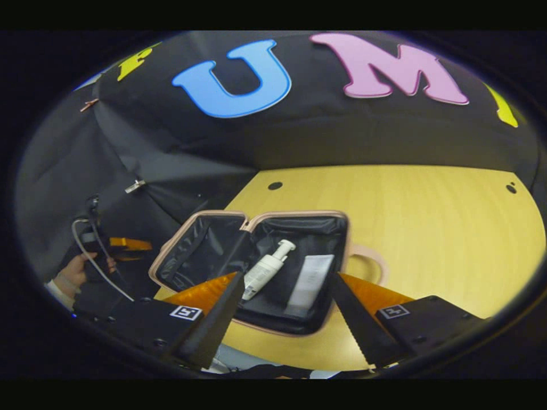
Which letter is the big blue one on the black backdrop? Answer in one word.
U
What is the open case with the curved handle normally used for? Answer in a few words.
Carrying belongings
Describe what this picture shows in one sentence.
A gripper's two jaws reach toward an open case holding a white pump bottle and a flat whitish item on a light wooden table, with colorful letters on a black backdrop behind.
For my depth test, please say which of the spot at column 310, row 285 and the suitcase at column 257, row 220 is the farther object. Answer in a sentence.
Between the spot at column 310, row 285 and the suitcase at column 257, row 220, the one lying at greater depth is the suitcase.
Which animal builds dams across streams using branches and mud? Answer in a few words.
The beaver
